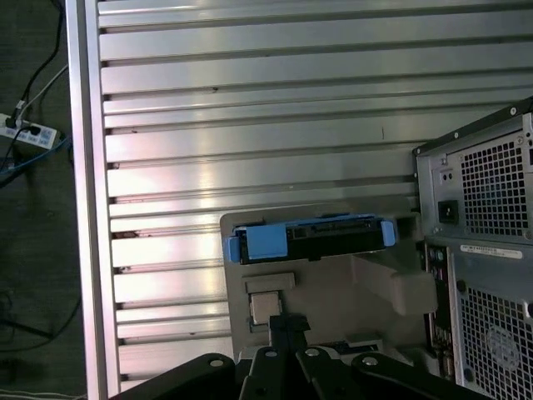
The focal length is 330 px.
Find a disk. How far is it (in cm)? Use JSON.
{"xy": [316, 237], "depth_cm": 22.4}
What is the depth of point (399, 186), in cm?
38.4
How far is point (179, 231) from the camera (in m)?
0.378
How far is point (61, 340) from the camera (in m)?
1.176
